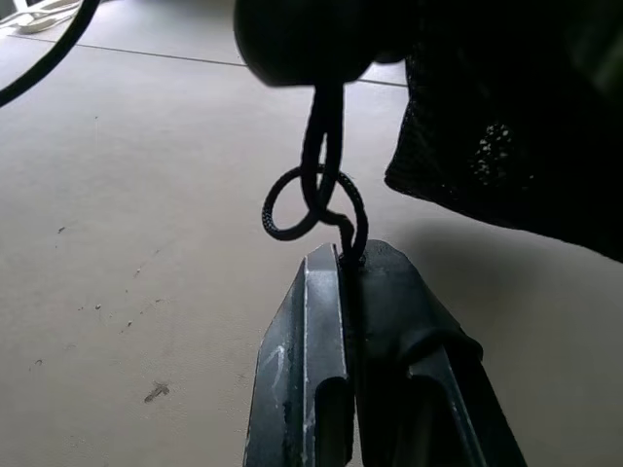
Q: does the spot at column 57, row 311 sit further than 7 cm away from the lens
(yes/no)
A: Yes.
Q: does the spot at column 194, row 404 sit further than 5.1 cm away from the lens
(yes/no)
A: Yes.
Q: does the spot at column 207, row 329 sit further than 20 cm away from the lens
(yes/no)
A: No.
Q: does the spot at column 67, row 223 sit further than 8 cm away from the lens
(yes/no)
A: Yes.
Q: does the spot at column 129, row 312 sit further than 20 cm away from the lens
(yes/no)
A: No.
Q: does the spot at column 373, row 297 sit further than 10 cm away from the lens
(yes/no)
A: No.
